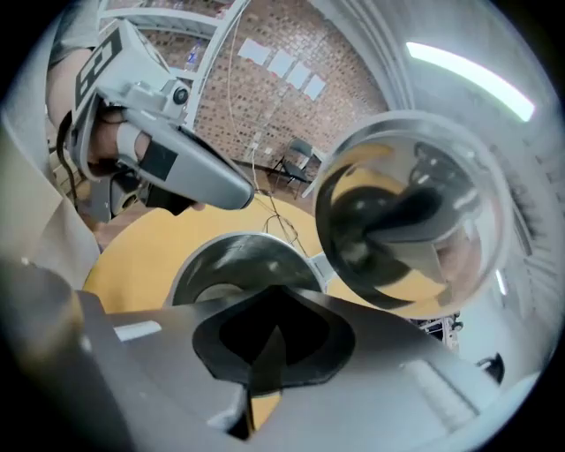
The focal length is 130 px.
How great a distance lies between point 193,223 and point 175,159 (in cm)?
32.4

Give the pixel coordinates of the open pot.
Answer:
[232,264]

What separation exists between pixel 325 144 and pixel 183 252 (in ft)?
8.804

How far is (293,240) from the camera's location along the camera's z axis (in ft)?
1.546

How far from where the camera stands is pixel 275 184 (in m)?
2.154

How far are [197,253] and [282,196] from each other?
199.5cm

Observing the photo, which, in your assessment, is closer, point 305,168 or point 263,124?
point 263,124

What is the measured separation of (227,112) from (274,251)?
1923mm

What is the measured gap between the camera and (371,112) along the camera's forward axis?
1775 millimetres

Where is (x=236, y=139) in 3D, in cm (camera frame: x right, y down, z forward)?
(-62.1, -115.3, 165.7)

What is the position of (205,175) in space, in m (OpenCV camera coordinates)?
(-0.046, -0.028, 0.073)

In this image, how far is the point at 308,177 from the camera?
8.961ft

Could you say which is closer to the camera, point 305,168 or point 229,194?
point 229,194

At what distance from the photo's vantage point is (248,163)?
2.067 m

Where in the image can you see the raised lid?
[411, 221]

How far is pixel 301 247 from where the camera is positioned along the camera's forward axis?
471mm

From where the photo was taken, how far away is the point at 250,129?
63.24 inches

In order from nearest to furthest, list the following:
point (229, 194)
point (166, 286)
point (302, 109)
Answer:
point (229, 194) → point (166, 286) → point (302, 109)

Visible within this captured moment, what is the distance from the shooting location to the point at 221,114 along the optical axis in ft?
4.270
